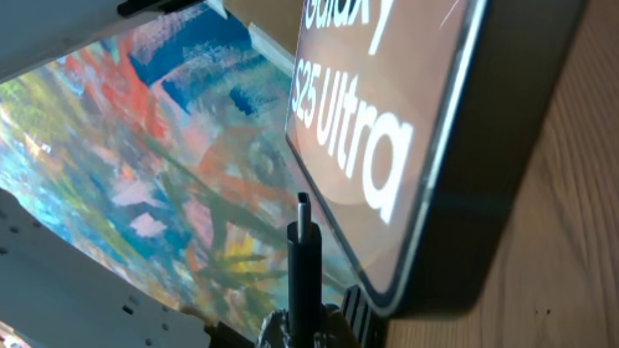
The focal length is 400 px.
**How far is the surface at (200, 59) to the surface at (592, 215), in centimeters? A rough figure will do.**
~71 centimeters

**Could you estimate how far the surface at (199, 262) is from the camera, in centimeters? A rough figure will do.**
~125 centimeters

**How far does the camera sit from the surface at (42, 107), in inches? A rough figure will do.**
~40 inches

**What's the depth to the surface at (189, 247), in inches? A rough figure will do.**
~48 inches

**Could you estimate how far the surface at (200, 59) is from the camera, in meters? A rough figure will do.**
~0.80 meters

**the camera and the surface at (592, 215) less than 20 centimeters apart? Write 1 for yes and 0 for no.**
0

